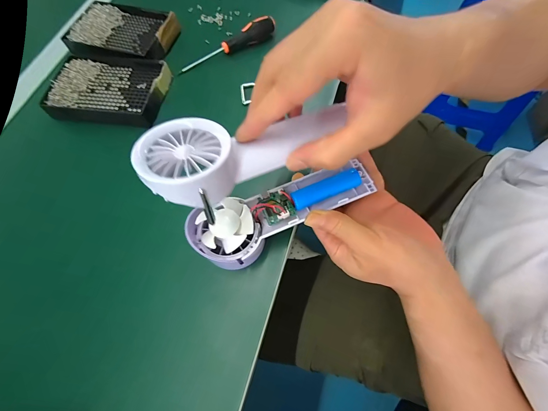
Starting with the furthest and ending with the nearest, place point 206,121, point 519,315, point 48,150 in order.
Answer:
point 48,150 → point 519,315 → point 206,121

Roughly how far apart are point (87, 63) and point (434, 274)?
475 millimetres

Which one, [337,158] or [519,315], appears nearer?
[337,158]

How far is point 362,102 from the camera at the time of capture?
17.0 centimetres

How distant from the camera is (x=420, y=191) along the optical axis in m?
0.525

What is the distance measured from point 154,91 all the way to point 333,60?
0.262 metres

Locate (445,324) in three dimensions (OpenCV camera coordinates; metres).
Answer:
(0.151, 0.105, 0.240)

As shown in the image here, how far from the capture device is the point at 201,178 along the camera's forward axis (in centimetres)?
16.3

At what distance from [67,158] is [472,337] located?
1.554 ft

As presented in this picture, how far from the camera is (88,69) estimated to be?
358 mm

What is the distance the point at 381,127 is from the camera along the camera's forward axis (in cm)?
17.4

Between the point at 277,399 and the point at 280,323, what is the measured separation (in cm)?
62.9

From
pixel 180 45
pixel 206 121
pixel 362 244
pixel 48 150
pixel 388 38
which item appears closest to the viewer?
pixel 388 38

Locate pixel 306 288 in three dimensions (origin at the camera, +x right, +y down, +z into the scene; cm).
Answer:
(5.9, 15.1, 49.5)

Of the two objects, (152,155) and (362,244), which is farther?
(362,244)

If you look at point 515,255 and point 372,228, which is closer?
point 372,228

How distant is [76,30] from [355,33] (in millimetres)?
430

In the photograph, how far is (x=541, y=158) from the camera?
0.932 ft

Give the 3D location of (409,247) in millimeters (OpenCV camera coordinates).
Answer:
(115, 35, 232)

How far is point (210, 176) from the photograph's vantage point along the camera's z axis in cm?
16.5

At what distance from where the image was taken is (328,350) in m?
0.369

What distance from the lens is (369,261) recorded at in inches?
9.37

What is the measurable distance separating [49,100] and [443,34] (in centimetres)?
41.9
